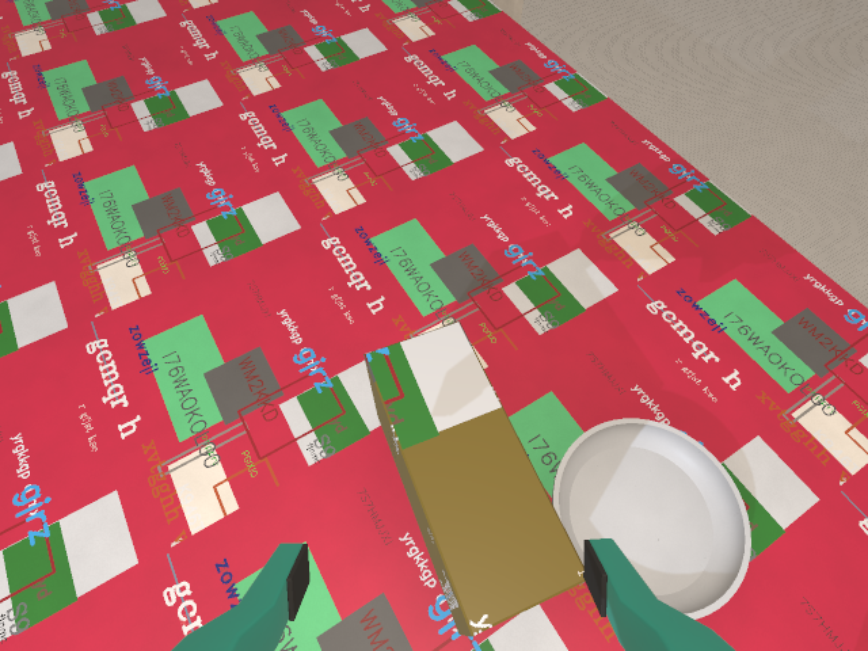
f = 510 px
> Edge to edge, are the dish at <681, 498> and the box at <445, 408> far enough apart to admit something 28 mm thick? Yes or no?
No.
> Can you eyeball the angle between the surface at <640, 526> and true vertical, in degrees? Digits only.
90
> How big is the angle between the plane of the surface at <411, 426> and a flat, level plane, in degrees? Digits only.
0
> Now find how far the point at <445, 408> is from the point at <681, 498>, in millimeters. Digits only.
147
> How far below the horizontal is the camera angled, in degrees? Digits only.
59
